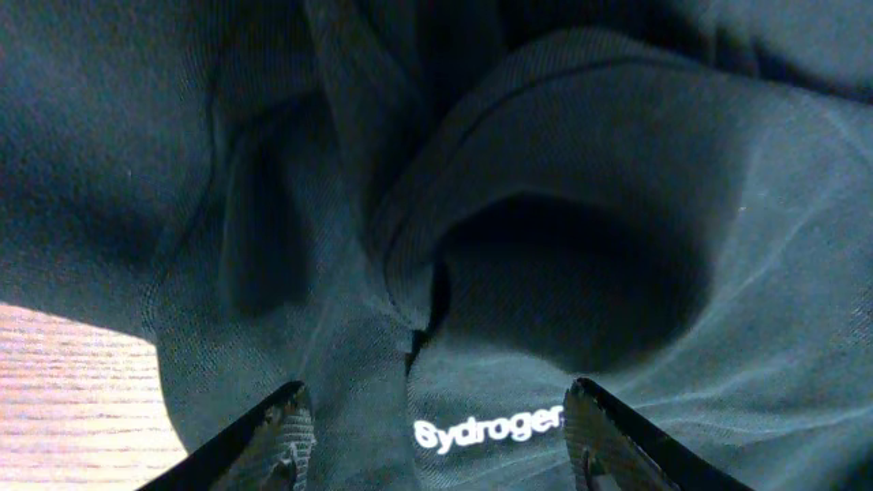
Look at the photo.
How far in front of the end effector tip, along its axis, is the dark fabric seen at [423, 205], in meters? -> 0.019m.
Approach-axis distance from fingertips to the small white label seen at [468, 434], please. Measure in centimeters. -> 2.6cm.
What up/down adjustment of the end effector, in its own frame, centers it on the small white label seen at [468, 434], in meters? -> 0.040m down.
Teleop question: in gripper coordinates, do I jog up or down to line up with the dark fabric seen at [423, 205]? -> Up.
